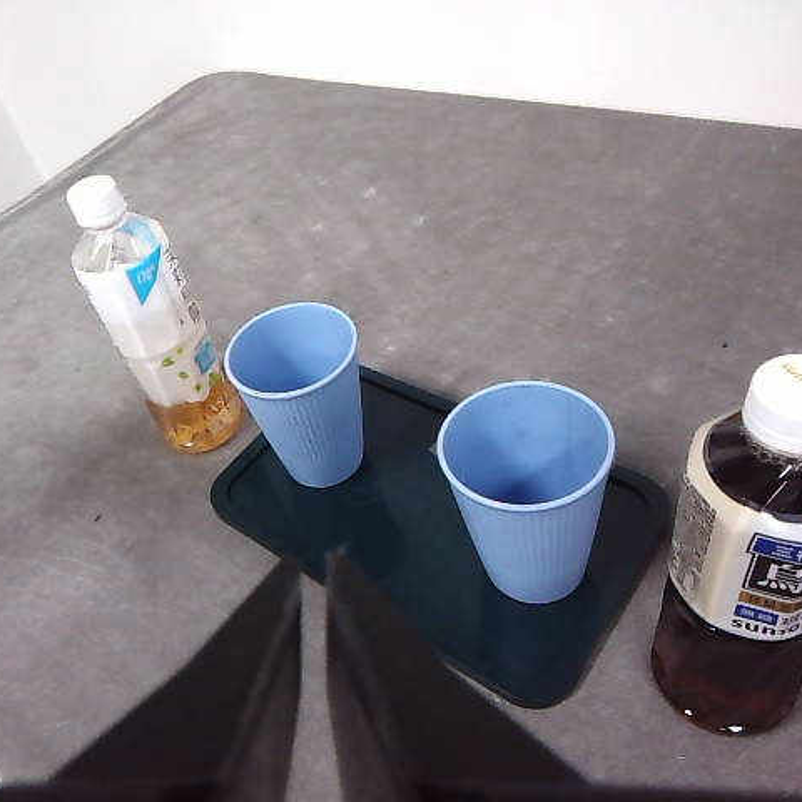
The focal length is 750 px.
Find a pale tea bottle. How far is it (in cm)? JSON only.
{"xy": [156, 326], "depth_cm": 48.6}
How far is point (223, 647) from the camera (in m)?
0.09
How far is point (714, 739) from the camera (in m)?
0.36
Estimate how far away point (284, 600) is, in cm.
10.4
